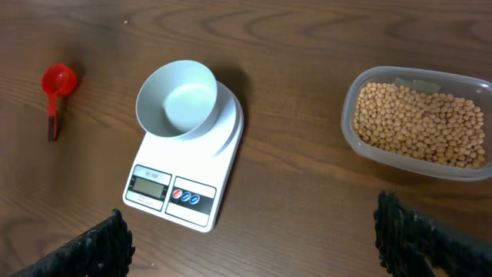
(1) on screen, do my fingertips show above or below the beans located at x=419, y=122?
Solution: In the photo, the fingertips are below the beans located at x=419, y=122.
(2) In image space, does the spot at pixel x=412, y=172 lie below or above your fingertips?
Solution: The spot at pixel x=412, y=172 appears above the fingertips in the photo.
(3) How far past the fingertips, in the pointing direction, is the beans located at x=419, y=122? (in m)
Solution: About 0.197 m.
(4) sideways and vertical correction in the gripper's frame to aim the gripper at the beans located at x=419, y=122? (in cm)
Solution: It's 20.2 cm right and 3.2 cm down in the gripper's frame.
